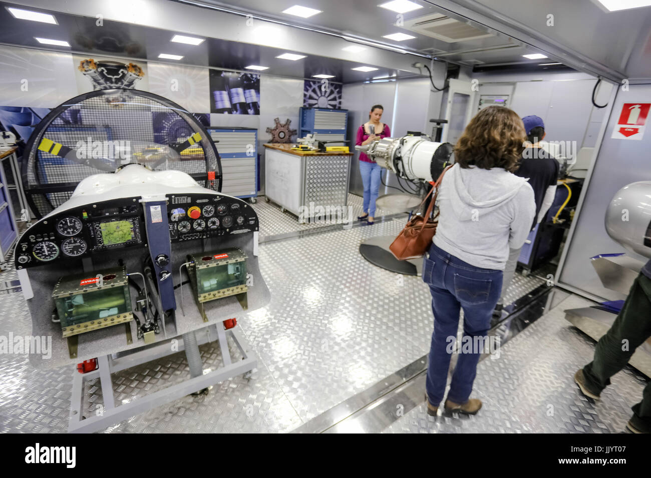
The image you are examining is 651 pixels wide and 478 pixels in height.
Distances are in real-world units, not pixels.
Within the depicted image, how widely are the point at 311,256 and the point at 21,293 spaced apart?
258 cm

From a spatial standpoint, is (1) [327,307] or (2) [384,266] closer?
(1) [327,307]

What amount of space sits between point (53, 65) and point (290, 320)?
4646 mm

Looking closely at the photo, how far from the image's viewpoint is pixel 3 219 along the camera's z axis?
3.26m

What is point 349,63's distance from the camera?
14.2ft

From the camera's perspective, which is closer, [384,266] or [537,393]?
[537,393]

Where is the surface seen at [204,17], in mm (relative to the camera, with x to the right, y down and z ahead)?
(-944, -1723, 2514)

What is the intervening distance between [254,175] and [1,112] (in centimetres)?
323

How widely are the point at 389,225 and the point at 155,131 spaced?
352 centimetres

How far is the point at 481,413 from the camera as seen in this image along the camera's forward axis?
1.87m

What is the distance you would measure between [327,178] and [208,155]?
113 inches

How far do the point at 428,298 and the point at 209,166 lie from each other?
7.22 ft

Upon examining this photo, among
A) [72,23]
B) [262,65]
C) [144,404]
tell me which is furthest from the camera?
[262,65]

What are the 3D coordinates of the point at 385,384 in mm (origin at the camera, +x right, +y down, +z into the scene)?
(378, 918, 2041)

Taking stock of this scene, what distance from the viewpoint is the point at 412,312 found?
279 cm

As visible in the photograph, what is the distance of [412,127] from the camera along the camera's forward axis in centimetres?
525

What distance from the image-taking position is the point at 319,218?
491cm

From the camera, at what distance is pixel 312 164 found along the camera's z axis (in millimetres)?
4539

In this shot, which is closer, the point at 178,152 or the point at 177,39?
the point at 178,152

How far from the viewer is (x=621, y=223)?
2168mm

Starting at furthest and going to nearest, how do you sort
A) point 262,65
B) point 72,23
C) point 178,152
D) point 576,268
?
1. point 262,65
2. point 576,268
3. point 72,23
4. point 178,152

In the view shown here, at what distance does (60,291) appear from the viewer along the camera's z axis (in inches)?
51.3

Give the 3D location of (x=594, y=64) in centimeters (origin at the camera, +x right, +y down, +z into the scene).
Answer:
(185, -120, 222)
